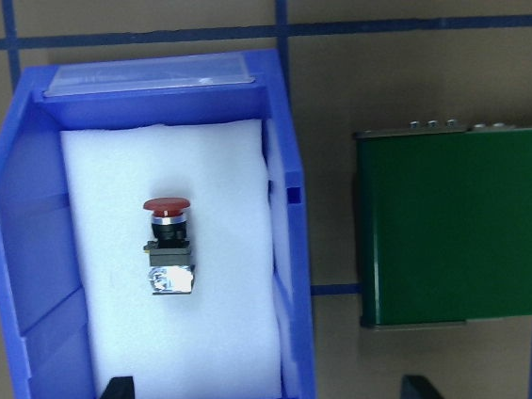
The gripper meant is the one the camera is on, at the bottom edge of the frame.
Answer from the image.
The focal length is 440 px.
How far ahead of the fingertips, along the gripper's axis, is the white foam @ (202,347) in cm? No need to be exact. Number only. 22
I'd like the distance from the camera to the red-capped button @ (165,207). Give it in cm. No need to be exact. Number only. 34
hmm, the white foam @ (202,347)... left of my hand or right? left
Is the gripper more to the left than the red-capped button @ (165,207) is? no
